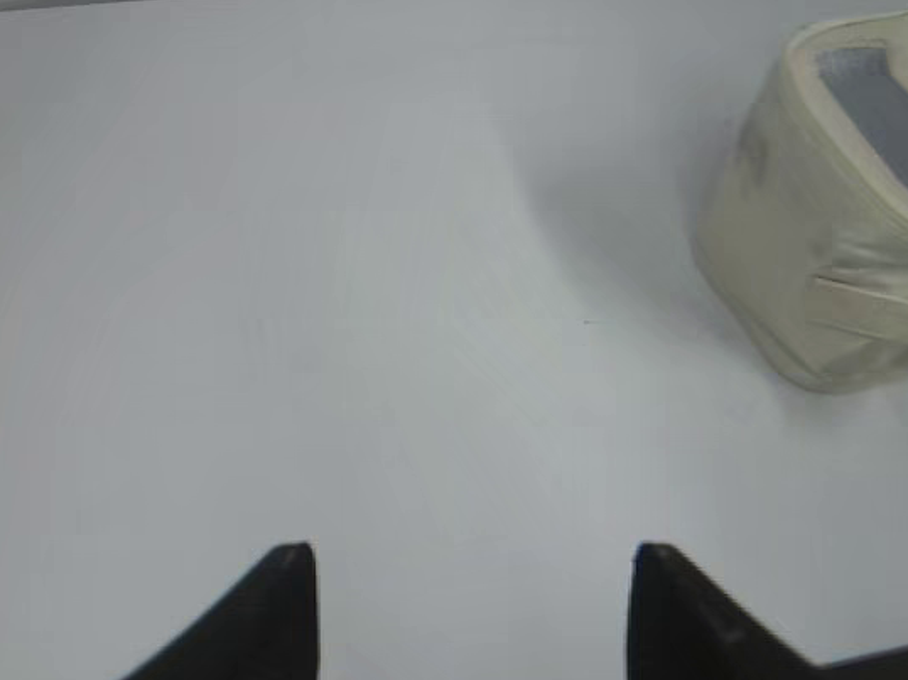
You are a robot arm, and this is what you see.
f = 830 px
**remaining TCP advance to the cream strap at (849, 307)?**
299 millimeters

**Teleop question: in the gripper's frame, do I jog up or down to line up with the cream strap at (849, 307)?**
down

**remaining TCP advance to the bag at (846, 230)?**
285 millimeters

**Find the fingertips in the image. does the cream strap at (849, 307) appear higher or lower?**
higher

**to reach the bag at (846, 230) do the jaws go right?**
yes

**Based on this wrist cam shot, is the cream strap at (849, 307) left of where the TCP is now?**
no

